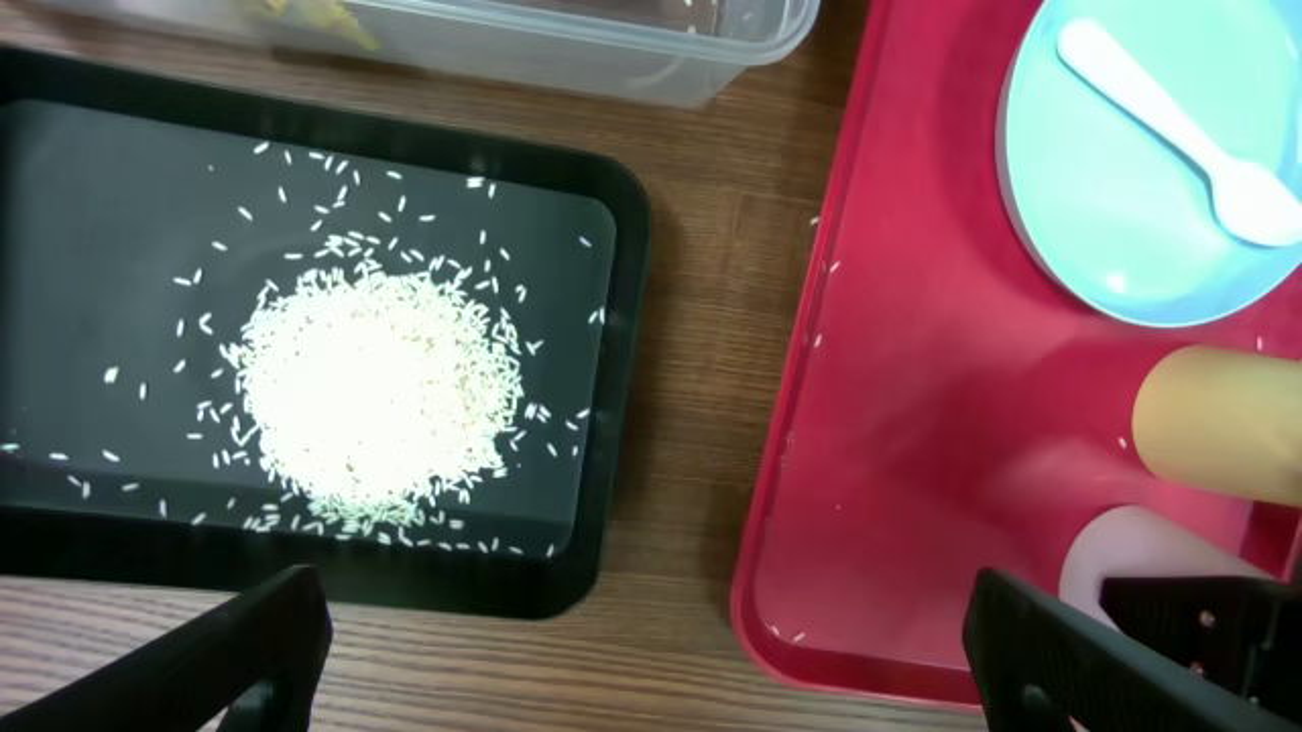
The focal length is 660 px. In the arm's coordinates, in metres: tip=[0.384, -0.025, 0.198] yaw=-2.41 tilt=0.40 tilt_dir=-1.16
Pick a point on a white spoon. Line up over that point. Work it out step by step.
White spoon: pixel (1254, 204)
Going straight down, the gripper lands at: (589, 405)
Error right in the picture ≈ 0.327 m
Error up in the picture ≈ 0.100 m
Picture right, in the arm's axes = (cos(yaw), sin(yaw)) = (cos(-2.41), sin(-2.41)) = (-0.744, -0.668)
Picture up, in the arm's axes = (-sin(yaw), cos(yaw)) = (0.668, -0.744)
Move = error right × picture right + error up × picture up = 0.327 × (-0.744, -0.668) + 0.100 × (0.668, -0.744) = (-0.176, -0.293) m
Goal = tip + move = (0.384, -0.025) + (-0.176, -0.293) = (0.208, -0.318) m
Distance to move = √((-0.176)² + (-0.293)²) = 0.342 m
Lined up before moving (within 0.02 m)? 0.342 ≥ 0.02, so no
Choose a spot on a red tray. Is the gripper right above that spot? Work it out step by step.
Red tray: pixel (942, 468)
Going straight down, the gripper lands at: (589, 405)
Error right in the picture ≈ 0.175 m
Error up in the picture ≈ -0.033 m
Picture right, in the arm's axes = (cos(yaw), sin(yaw)) = (cos(-2.41), sin(-2.41)) = (-0.744, -0.668)
Picture up, in the arm's axes = (-sin(yaw), cos(yaw)) = (0.668, -0.744)
Move = error right × picture right + error up × picture up = 0.175 × (-0.744, -0.668) + (-0.033) × (0.668, -0.744) = (-0.152, -0.092) m
Goal = tip + move = (0.384, -0.025) + (-0.152, -0.092) = (0.232, -0.117) m
Distance to move = √((-0.152)² + (-0.092)²) = 0.178 m
Lined up (within 0.02 m)? 0.178 ≥ 0.02, so no
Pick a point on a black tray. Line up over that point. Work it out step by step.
Black tray: pixel (106, 129)
Going straight down, the gripper lands at: (589, 405)
Error right in the picture ≈ -0.192 m
Error up in the picture ≈ 0.113 m
Picture right, in the arm's axes = (cos(yaw), sin(yaw)) = (cos(-2.41), sin(-2.41)) = (-0.744, -0.668)
Picture up, in the arm's axes = (-sin(yaw), cos(yaw)) = (0.668, -0.744)
Move = error right × picture right + error up × picture up = -0.192 × (-0.744, -0.668) + 0.113 × (0.668, -0.744) = (0.218, 0.044) m
Goal = tip + move = (0.384, -0.025) + (0.218, 0.044) = (0.602, 0.019) m
Distance to move = √(0.218² + 0.044²) = 0.222 m
Lined up before moving (within 0.02 m)? 0.222 ≥ 0.02, so no
